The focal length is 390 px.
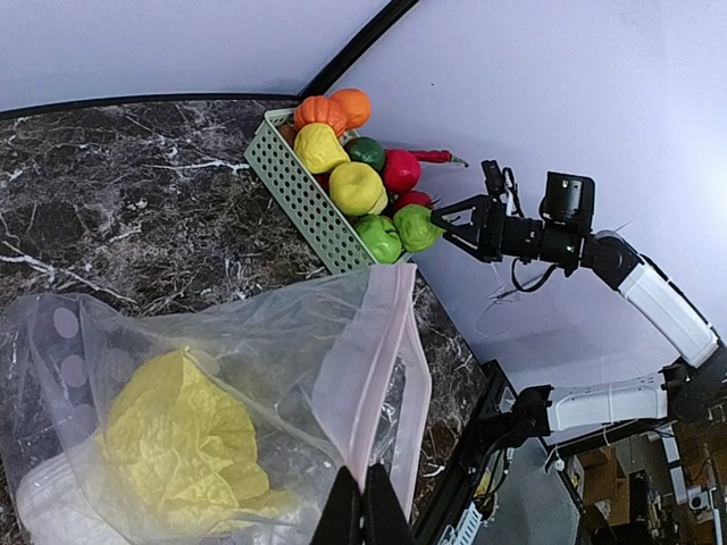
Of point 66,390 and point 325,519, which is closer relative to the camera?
point 325,519

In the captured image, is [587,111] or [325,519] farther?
[587,111]

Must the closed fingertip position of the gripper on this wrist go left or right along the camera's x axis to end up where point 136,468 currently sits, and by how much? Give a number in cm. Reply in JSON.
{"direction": "left", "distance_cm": 14.5}

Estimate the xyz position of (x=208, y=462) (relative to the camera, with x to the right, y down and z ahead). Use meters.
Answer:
(-0.097, 0.125, 0.227)

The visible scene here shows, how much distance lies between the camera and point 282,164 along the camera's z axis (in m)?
0.53

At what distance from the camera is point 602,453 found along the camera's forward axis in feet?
8.52

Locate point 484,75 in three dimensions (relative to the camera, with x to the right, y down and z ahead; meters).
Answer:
(0.245, -0.373, 0.639)

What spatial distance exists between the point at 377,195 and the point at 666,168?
528 millimetres

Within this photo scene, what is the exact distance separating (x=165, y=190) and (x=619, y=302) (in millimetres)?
791

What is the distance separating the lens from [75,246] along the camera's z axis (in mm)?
326

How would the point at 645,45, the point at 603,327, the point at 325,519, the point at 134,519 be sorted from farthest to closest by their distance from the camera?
1. the point at 603,327
2. the point at 645,45
3. the point at 134,519
4. the point at 325,519

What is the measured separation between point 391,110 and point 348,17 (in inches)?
8.44

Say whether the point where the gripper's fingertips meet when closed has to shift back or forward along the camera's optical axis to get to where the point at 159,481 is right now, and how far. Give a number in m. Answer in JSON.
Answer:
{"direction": "forward", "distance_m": 0.115}

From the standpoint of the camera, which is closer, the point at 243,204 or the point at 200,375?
the point at 200,375

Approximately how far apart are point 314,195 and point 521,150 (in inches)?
15.95

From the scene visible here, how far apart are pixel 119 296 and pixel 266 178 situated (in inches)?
11.48

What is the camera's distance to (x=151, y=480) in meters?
0.21

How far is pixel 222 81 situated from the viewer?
0.60 metres

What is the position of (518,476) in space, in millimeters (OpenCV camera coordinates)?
(333, 409, 668)

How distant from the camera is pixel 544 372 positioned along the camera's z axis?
30.18 inches

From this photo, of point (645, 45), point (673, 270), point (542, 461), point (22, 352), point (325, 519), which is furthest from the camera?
point (542, 461)

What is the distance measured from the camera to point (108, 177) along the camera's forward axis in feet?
1.26

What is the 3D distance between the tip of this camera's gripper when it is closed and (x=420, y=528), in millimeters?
471

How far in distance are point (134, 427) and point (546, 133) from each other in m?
0.73

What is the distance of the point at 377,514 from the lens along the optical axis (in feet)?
0.22

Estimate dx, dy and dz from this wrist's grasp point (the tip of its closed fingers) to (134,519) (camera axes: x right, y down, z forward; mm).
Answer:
(-149, 110, 104)

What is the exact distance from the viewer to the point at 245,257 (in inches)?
19.02
